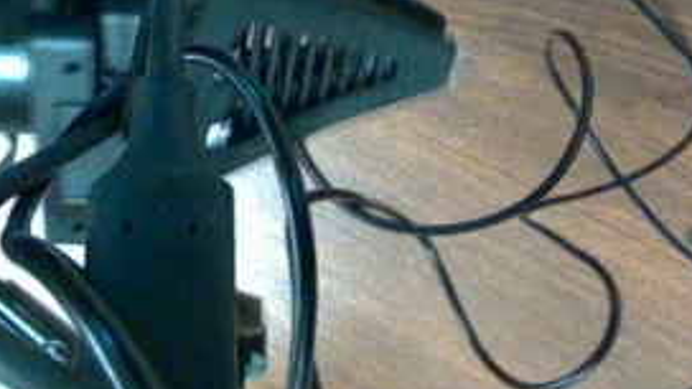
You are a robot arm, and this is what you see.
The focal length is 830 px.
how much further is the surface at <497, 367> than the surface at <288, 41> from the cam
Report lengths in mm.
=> 269 millimeters
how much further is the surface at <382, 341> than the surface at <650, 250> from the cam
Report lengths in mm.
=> 67 millimeters
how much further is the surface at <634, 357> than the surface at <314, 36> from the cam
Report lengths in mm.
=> 236 millimeters
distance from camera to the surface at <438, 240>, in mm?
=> 473 millimeters
